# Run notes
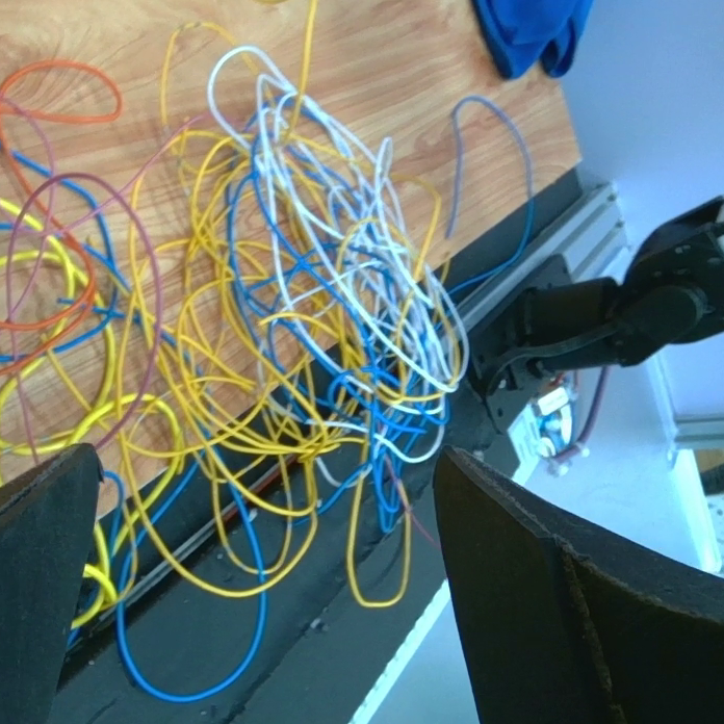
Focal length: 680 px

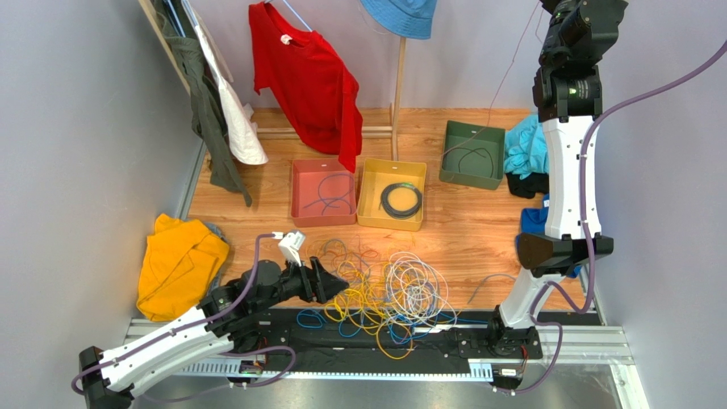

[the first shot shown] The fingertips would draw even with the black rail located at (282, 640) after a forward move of 2 cm.
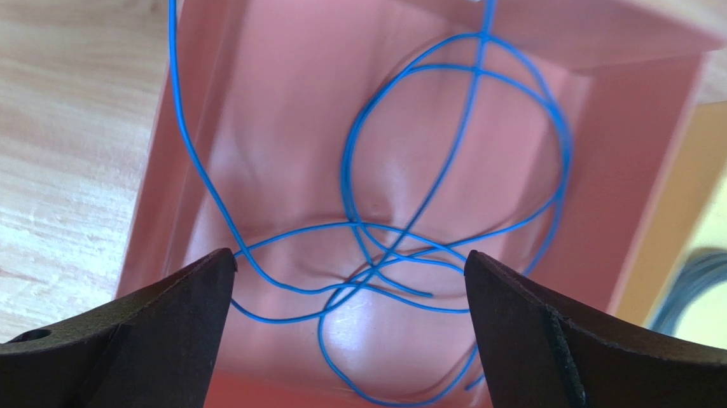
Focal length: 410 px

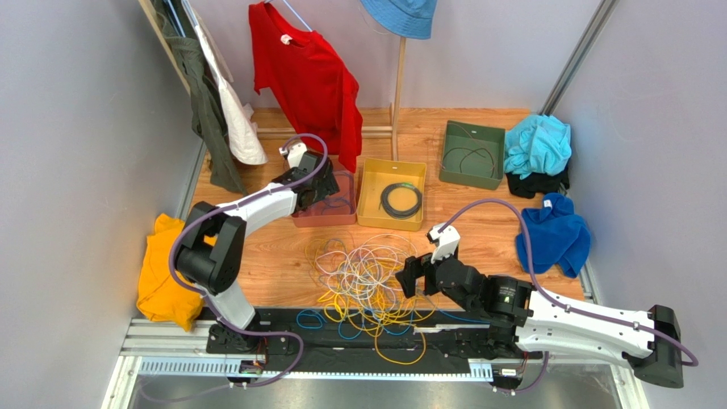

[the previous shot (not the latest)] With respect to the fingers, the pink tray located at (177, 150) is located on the left.
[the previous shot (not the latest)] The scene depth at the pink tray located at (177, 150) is 15 cm.
